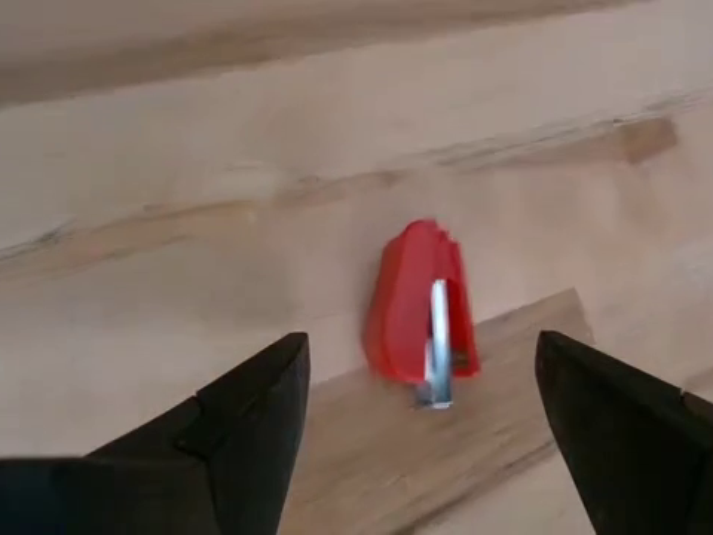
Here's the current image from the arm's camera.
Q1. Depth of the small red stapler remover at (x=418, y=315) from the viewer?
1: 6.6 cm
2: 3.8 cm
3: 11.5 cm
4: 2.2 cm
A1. 3: 11.5 cm

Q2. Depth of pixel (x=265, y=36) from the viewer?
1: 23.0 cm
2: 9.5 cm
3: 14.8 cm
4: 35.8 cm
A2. 3: 14.8 cm

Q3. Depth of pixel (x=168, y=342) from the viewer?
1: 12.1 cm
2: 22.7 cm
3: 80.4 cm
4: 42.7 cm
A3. 1: 12.1 cm

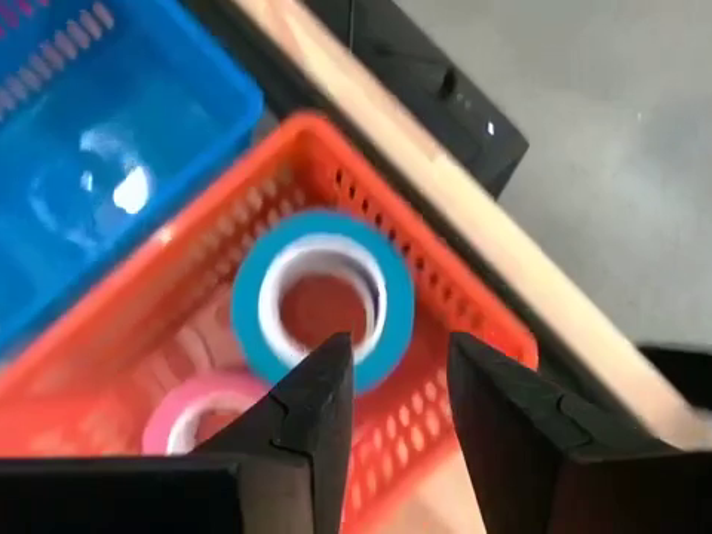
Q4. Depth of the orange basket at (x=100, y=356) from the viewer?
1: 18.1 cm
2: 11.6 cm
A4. 1: 18.1 cm

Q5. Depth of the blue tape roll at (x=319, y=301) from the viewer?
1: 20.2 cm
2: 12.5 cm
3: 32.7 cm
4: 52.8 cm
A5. 1: 20.2 cm

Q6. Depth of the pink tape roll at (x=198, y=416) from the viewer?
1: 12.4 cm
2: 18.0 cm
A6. 2: 18.0 cm

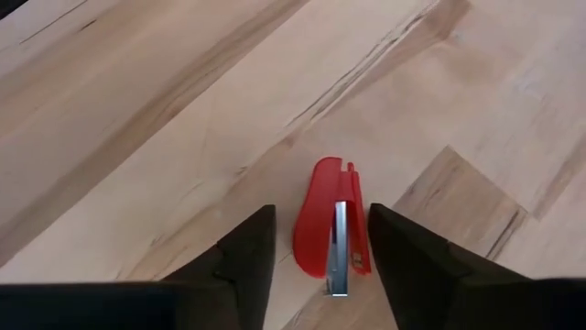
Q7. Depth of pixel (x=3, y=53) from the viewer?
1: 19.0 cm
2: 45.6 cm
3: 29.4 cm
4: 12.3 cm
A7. 4: 12.3 cm

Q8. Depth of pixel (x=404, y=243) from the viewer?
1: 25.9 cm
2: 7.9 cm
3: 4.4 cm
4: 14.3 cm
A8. 2: 7.9 cm

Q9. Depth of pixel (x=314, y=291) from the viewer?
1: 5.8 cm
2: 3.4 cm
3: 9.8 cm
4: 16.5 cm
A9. 3: 9.8 cm

